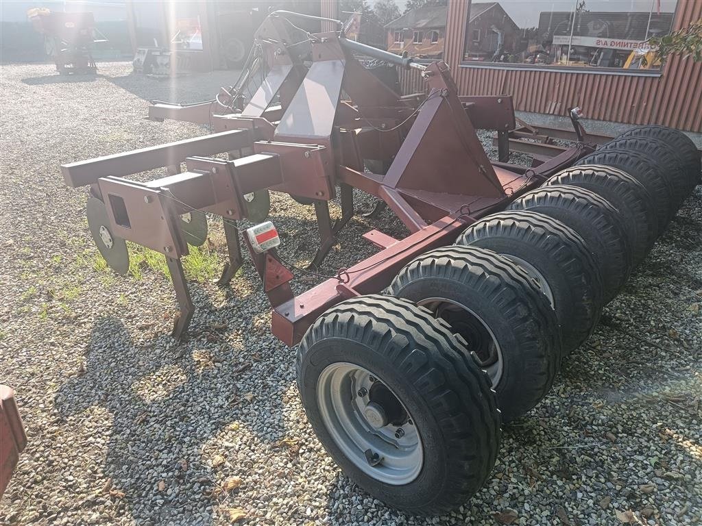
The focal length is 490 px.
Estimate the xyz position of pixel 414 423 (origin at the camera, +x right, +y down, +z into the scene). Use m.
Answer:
(0.24, 0.62, 1.88)

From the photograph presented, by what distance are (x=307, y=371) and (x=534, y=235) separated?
4.62 ft

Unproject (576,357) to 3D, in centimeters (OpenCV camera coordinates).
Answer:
(146, 61, 317)

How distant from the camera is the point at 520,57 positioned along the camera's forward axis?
9047 millimetres

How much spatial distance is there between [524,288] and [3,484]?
7.59 feet

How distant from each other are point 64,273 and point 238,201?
2.25 m

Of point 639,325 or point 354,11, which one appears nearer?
point 639,325

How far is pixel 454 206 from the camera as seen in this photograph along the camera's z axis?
3719 millimetres

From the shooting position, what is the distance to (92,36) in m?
21.2

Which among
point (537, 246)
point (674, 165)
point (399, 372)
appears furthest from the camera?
point (674, 165)

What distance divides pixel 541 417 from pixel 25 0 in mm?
40879

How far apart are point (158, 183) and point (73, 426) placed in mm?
1539

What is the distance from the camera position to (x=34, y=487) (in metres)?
2.44

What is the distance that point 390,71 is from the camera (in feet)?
35.8

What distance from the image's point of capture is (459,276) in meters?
2.26

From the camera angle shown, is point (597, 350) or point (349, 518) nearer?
point (349, 518)

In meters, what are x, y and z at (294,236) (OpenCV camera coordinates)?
(-0.60, -0.28, 5.22)

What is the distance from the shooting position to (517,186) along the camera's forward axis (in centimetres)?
416

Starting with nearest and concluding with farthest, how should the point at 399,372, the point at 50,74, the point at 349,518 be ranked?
the point at 399,372 < the point at 349,518 < the point at 50,74

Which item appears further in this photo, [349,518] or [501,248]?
[501,248]

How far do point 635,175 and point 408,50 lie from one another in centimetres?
847

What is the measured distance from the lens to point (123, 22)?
30875 millimetres

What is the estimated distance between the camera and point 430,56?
10664 millimetres
